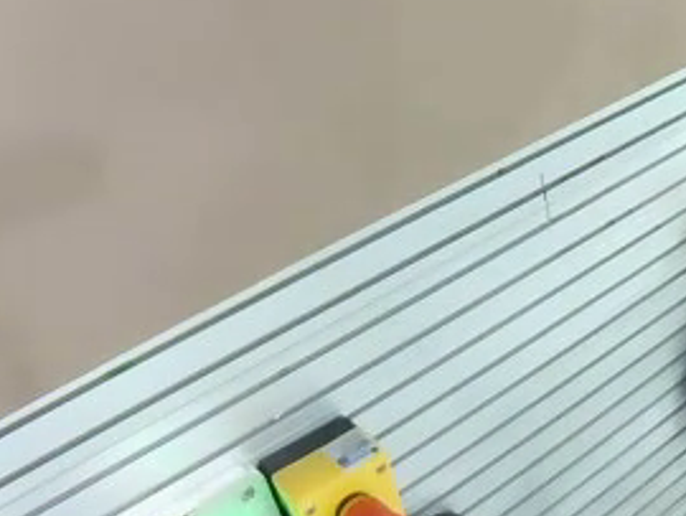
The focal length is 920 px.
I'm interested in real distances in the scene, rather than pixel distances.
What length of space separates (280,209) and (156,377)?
7.91 inches

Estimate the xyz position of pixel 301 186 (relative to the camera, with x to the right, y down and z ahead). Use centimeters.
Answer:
(-2.0, -3.3, 42.8)

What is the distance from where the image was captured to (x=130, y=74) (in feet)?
1.218

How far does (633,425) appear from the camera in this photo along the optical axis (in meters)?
0.852

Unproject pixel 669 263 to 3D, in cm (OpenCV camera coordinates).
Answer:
(29.8, 0.5, 80.4)

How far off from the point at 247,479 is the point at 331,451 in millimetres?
62

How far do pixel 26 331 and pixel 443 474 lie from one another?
1.439 feet

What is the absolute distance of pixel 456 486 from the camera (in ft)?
2.441

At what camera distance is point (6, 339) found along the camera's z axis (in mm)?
375

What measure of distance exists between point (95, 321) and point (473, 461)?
438 millimetres

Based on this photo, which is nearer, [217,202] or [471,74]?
[217,202]

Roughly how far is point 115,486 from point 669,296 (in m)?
0.526

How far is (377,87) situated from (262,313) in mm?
216

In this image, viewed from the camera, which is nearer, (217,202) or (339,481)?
(217,202)

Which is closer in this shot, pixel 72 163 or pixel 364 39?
pixel 72 163

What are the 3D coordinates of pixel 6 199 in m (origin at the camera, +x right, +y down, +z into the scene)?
(-0.138, -0.024, 0.359)

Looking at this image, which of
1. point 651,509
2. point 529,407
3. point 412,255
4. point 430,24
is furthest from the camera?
point 651,509

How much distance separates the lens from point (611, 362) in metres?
0.805

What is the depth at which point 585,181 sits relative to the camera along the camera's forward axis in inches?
28.26

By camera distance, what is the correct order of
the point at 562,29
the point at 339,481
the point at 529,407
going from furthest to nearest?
the point at 529,407 → the point at 339,481 → the point at 562,29

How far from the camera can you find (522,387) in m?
0.749

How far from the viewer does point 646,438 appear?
2.847ft

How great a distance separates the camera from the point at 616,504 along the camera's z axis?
2.881ft
